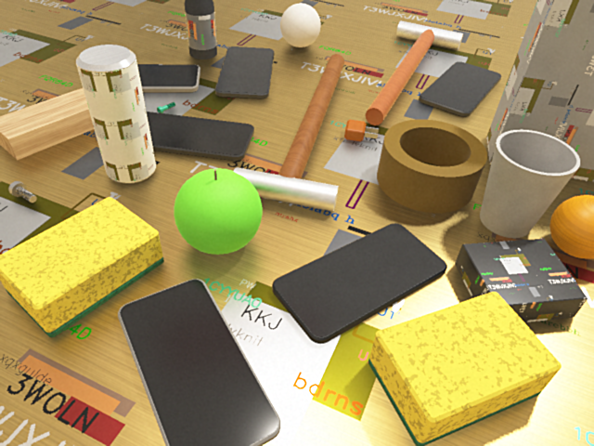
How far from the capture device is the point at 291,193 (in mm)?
488

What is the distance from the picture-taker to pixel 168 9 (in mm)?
903

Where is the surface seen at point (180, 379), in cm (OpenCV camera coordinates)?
(-8.4, 11.3, 34.4)

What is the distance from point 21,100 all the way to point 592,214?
68.2 centimetres

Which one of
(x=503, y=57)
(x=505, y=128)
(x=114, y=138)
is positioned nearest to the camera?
(x=114, y=138)

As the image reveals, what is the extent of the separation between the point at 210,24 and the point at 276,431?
0.608m

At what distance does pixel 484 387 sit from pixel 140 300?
268 millimetres

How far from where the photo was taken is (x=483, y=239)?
48.0 centimetres

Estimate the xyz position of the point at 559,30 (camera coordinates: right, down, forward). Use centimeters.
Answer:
(25.5, -18.8, 46.4)

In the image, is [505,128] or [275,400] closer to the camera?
[275,400]

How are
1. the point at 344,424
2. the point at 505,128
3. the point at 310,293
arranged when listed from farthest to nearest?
the point at 505,128 → the point at 310,293 → the point at 344,424

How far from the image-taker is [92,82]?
17.08 inches

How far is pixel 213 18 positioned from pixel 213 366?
22.18 inches

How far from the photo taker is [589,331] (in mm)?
403

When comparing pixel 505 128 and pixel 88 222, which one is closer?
pixel 88 222

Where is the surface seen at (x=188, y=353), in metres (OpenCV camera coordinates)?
(-0.082, 0.098, 0.360)

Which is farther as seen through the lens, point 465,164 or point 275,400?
point 465,164

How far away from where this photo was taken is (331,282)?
1.369ft

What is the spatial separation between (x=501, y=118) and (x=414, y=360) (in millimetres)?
357

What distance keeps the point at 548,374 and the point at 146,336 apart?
29.4 cm

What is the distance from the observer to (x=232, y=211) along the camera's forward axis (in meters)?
0.401

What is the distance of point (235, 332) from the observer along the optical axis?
385 millimetres

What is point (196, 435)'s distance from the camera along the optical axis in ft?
1.035
